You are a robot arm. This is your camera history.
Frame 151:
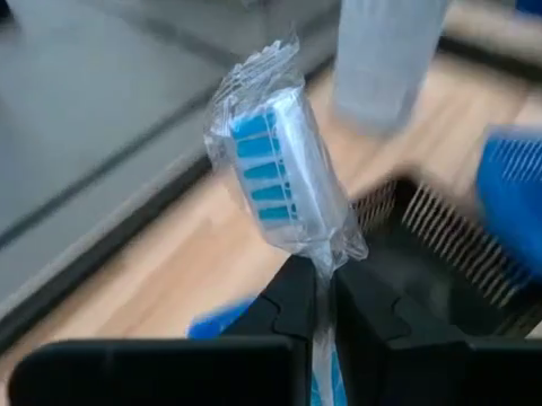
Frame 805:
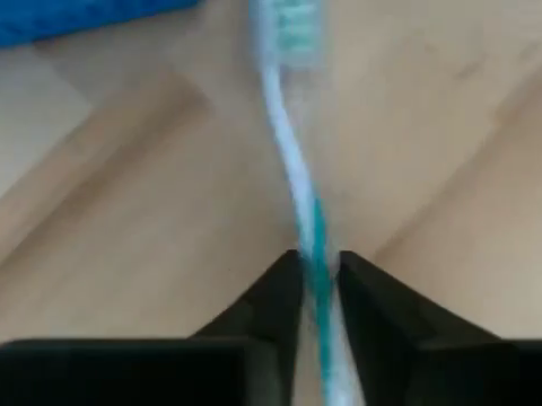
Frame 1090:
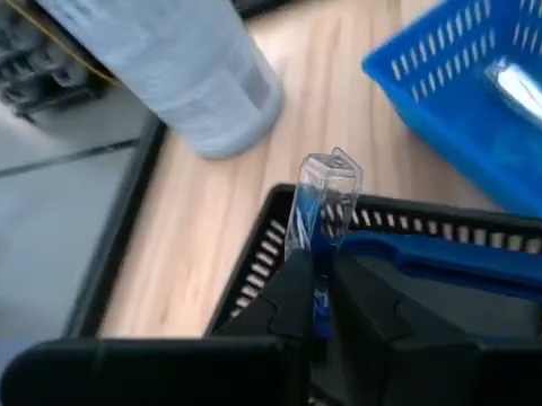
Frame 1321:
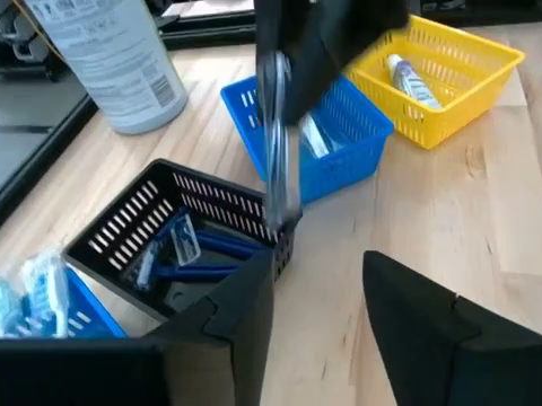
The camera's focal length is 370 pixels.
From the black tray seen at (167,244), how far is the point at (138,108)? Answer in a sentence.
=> The 3D distance between the black tray seen at (167,244) and the point at (138,108) comes to 0.195 meters.
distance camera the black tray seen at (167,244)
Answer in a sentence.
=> The black tray seen at (167,244) is at a depth of 0.318 meters.
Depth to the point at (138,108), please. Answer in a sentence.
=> Along the camera's viewing axis, the point at (138,108) is 0.431 meters out.
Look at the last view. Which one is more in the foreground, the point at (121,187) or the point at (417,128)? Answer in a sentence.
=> In the depth comparison of the point at (121,187) and the point at (417,128), the closer one is the point at (417,128).
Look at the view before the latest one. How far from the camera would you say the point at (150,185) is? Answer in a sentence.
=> The point at (150,185) has a depth from the camera of 0.371 meters.
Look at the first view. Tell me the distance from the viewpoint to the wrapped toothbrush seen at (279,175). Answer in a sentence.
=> The wrapped toothbrush seen at (279,175) is at a depth of 0.097 meters.
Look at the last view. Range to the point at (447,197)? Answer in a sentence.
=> The distance between the camera and the point at (447,197) comes out to 0.298 meters.
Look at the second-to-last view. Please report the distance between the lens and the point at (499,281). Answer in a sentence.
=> The point at (499,281) sits 0.095 meters from the camera.
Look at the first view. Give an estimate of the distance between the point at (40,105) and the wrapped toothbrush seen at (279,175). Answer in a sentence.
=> Taking depth into account, the point at (40,105) and the wrapped toothbrush seen at (279,175) are 2.134 meters apart.
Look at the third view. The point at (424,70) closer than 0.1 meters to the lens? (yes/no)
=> No.
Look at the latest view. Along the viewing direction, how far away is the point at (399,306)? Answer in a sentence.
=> The range from the camera to the point at (399,306) is 0.077 meters.
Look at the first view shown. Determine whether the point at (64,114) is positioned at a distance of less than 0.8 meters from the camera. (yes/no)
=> No.
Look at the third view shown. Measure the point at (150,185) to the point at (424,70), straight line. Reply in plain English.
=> Straight-line distance, the point at (150,185) to the point at (424,70): 0.267 meters.
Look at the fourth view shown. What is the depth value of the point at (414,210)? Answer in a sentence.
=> The depth at the point at (414,210) is 0.298 meters.
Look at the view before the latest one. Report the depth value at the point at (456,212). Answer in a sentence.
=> Seen from the camera, the point at (456,212) lies at a depth of 0.160 meters.
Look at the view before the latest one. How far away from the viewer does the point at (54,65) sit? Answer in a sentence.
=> The z-distance from the camera to the point at (54,65) is 2.397 meters.
